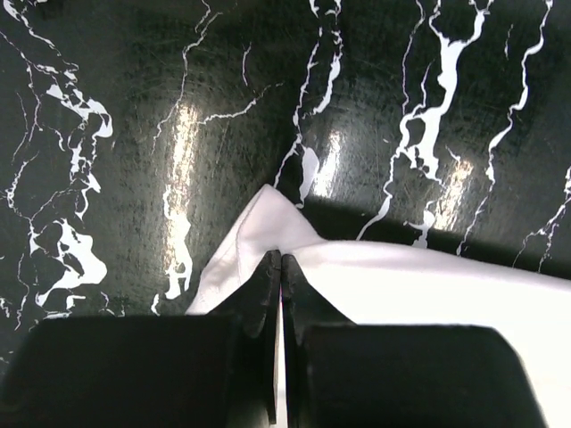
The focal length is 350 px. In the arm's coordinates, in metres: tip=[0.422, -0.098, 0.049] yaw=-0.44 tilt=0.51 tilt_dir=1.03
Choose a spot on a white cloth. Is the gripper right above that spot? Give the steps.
White cloth: at (402, 284)
Spot straight below the gripper: (279, 230)
Error right in the image ~ 0.061 m
Error up in the image ~ -0.022 m
Image right, in the arm's axes = (cos(yaw), sin(yaw)) = (cos(-0.44), sin(-0.44)) = (0.905, -0.426)
Image up, in the arm's axes = (-sin(yaw), cos(yaw)) = (0.426, 0.905)
Move = error right * image right + error up * image up = 0.061 * (0.905, -0.426) + (-0.022) * (0.426, 0.905) = (0.046, -0.046) m
Target = tip + move = (0.422, -0.098) + (0.046, -0.046) = (0.468, -0.144) m
Length of the move = sqrt(0.046**2 + (-0.046)**2) = 0.065 m
Lined up (within 0.02 m)? 0.065 >= 0.02, so no
